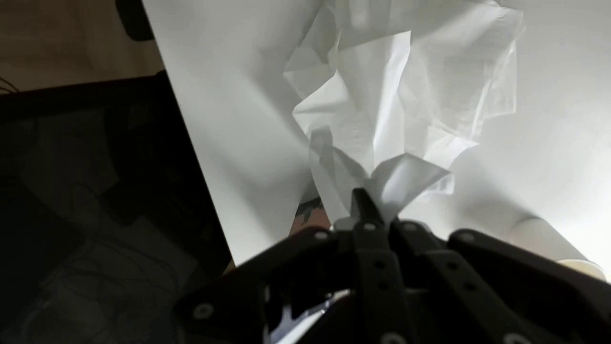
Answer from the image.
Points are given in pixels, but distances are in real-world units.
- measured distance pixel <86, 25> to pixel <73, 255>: 1.067 meters.
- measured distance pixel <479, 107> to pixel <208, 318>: 0.425 meters.
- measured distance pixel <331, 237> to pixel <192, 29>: 0.440 meters.
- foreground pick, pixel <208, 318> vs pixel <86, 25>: Pixel <208, 318>.
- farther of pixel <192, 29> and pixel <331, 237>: Pixel <192, 29>.
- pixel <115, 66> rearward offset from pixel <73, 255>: 0.764 meters.
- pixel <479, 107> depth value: 0.421 meters.
